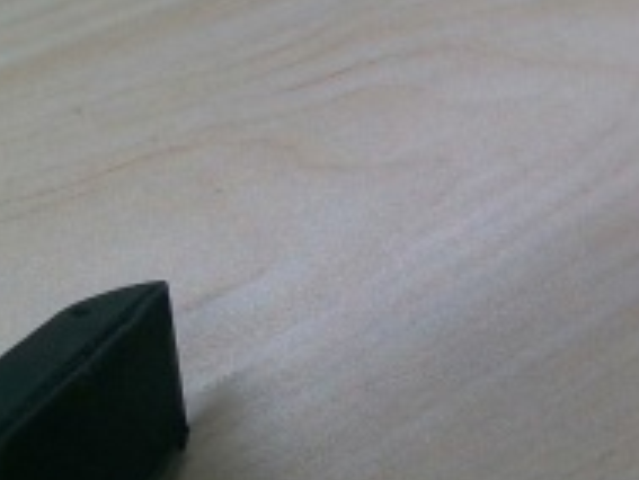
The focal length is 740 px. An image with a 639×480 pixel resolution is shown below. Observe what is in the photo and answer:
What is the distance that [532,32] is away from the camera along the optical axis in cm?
13.1

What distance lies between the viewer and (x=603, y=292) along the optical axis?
105mm

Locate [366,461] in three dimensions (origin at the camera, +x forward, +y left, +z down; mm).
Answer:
(99, -7, 30)

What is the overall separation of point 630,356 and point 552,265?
0.018 m

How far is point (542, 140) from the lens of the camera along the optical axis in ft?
0.392

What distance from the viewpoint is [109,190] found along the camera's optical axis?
128 millimetres

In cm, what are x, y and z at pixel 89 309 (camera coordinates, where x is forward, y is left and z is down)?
(8.4, 2.4, 0.8)

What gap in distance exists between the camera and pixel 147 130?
0.133 meters

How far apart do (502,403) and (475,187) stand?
0.119 feet

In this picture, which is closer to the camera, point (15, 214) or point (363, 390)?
point (363, 390)

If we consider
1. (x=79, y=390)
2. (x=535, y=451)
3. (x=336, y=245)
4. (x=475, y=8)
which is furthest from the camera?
(x=475, y=8)

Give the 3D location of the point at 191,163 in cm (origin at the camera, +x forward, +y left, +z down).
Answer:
(12.8, 2.0, -1.2)

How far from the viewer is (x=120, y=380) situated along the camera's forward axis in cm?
7.8

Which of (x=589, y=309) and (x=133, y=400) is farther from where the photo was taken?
(x=589, y=309)

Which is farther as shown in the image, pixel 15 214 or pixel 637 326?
pixel 15 214

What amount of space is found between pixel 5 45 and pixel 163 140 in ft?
0.129

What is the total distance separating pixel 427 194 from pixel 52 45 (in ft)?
0.250

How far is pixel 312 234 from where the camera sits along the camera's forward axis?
11.7cm

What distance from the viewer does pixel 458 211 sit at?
11.6 centimetres

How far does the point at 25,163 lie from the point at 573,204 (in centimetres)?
9.1

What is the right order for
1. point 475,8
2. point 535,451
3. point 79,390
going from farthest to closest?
point 475,8 → point 535,451 → point 79,390

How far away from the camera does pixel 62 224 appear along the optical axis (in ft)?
0.413

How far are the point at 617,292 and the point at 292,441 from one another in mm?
52
